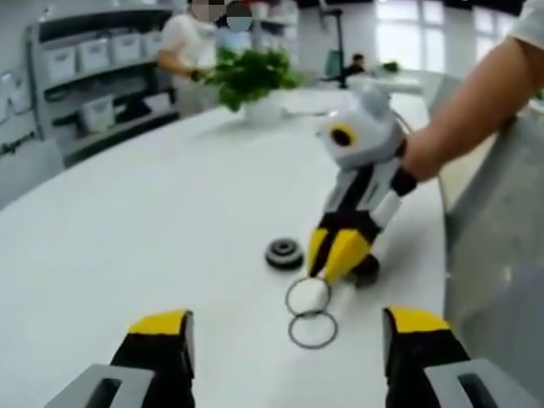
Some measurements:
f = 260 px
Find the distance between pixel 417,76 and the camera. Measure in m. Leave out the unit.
3.664
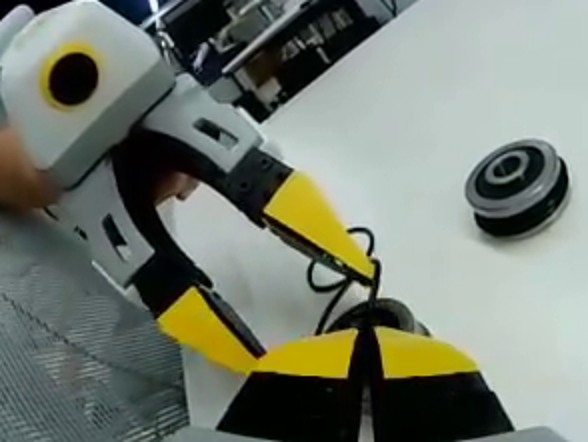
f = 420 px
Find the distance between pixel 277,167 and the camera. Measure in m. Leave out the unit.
0.164
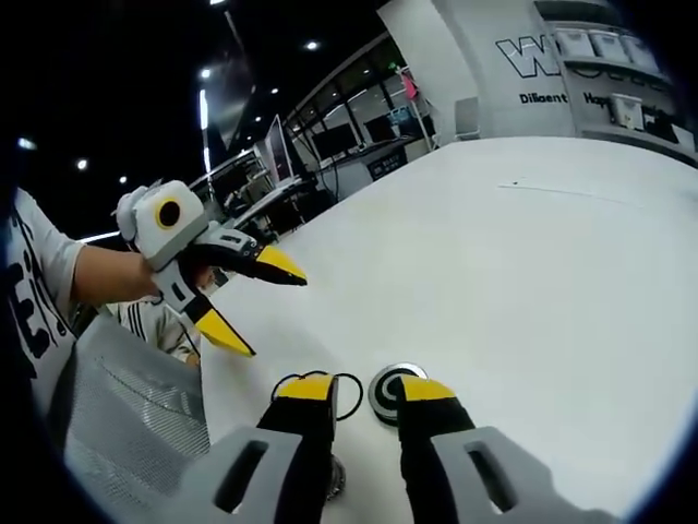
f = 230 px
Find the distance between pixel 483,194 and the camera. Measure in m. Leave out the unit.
0.355
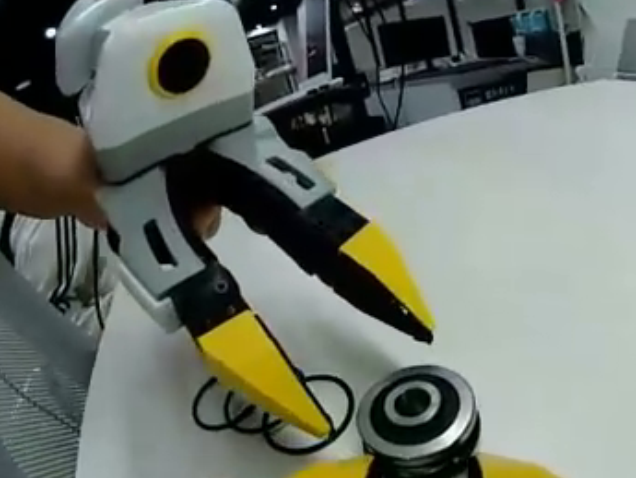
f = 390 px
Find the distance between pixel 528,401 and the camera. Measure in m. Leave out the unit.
0.121
